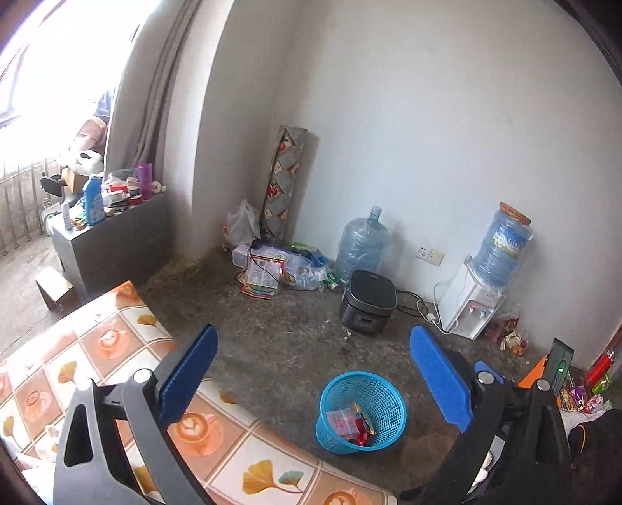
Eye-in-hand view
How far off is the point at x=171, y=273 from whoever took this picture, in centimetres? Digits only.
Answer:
111.6
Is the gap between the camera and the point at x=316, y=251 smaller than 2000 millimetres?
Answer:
Yes
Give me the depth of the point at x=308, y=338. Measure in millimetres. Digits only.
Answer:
1003
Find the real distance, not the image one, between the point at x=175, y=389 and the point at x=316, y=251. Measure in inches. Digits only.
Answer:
60.6
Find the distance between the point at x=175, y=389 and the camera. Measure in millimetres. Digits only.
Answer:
66
